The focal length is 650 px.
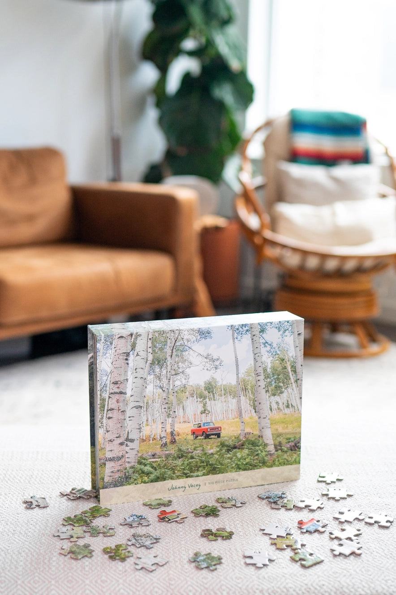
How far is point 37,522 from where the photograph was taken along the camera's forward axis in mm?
1058

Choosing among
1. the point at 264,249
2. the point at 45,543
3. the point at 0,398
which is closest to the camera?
the point at 45,543

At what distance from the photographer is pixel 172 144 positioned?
3.62 meters

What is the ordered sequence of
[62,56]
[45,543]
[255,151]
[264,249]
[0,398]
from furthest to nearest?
[255,151] > [62,56] > [264,249] > [0,398] > [45,543]

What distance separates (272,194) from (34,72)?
1453 millimetres

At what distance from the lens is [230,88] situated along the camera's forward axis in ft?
11.8

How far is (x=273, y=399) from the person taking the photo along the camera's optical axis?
1141 mm

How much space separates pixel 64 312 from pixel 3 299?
28 cm

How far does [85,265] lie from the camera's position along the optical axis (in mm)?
2604

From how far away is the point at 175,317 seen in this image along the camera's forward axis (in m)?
3.02

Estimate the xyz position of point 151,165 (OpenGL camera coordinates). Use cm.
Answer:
(-28, 80, -392)

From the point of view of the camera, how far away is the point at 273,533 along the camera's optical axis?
1.02 m

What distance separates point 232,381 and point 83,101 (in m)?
2.99

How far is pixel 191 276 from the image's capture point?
3.00 metres

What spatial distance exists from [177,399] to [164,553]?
245mm

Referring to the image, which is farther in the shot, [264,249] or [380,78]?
[380,78]

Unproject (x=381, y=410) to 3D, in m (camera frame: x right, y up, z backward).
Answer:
(0.64, -0.40, -2.26)

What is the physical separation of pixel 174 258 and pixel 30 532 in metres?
1.96

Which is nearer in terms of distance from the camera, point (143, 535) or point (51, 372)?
point (143, 535)

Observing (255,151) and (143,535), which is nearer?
(143,535)

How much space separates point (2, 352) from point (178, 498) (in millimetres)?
1990

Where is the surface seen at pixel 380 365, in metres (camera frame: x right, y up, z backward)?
(0.78, -0.29, -2.77)

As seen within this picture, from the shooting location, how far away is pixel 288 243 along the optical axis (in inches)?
108
